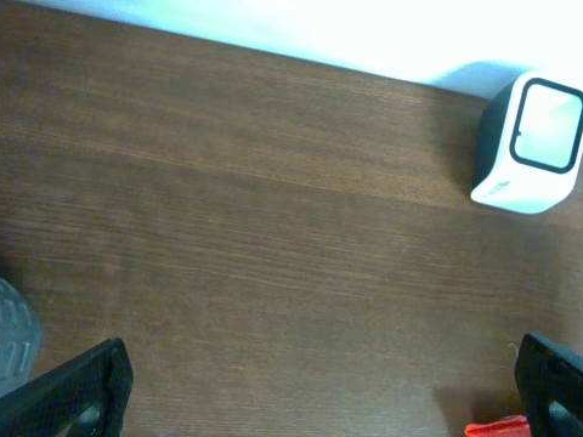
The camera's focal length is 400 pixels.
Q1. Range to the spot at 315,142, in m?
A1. 0.418

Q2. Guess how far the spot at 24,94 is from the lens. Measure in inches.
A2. 15.8

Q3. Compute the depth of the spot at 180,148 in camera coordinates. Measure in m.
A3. 0.402

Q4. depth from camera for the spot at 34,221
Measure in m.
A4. 0.370

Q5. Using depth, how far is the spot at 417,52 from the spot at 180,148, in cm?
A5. 26.7

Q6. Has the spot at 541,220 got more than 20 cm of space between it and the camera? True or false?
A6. True

